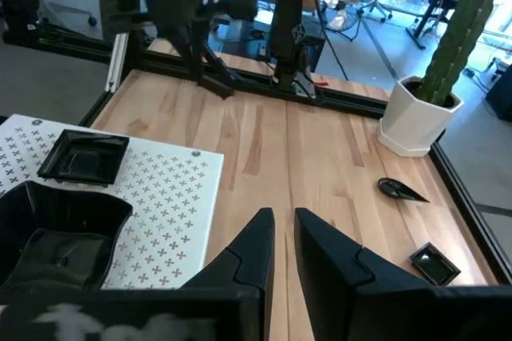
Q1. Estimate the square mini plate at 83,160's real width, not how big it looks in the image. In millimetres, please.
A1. 63 mm

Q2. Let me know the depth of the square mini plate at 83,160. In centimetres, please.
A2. 29.4 cm

